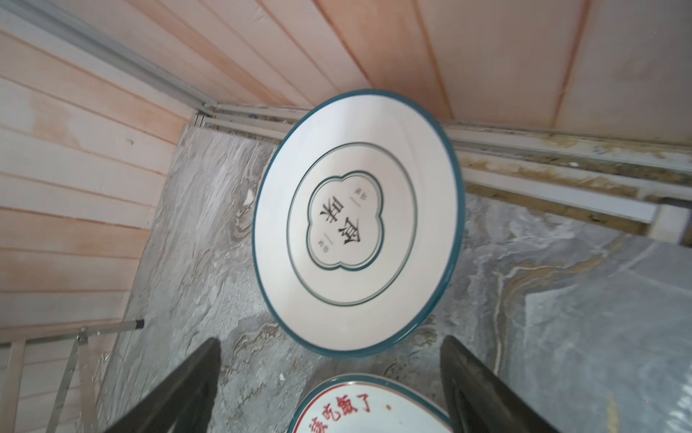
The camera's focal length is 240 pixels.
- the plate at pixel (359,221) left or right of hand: right
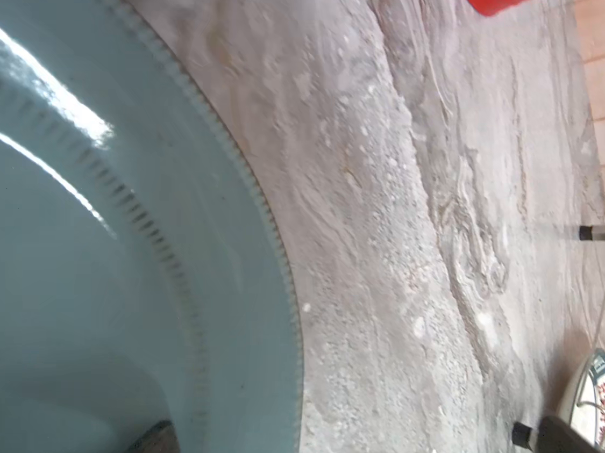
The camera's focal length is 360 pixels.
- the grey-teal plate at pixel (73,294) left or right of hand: left
